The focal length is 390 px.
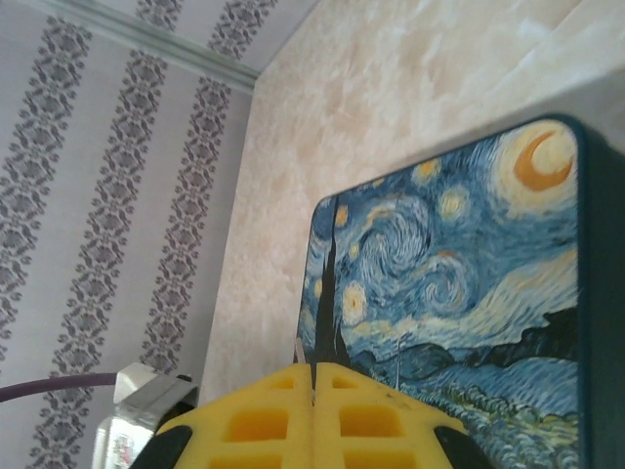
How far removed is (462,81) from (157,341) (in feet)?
2.159

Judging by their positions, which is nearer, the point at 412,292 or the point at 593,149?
the point at 593,149

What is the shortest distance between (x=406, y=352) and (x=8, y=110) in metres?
0.759

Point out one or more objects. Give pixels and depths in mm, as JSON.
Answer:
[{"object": "box lid", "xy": [459, 293], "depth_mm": 144}]

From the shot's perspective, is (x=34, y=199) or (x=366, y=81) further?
(x=34, y=199)

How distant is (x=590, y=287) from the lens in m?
0.107

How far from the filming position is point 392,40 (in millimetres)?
363

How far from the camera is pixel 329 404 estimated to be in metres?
0.071

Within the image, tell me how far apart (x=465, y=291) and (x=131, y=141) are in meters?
0.726

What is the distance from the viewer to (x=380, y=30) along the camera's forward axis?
15.18 inches

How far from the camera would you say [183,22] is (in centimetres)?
70.3

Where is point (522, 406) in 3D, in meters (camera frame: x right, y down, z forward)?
(0.064, 0.051, 0.115)

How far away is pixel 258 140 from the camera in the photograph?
68.3 cm

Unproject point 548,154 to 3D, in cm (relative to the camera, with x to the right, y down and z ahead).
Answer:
(7.7, -2.7, 12.4)

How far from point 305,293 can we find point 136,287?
0.548 m

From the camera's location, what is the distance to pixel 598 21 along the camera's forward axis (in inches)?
7.67

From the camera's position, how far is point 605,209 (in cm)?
11.6

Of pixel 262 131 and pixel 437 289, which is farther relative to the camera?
pixel 262 131
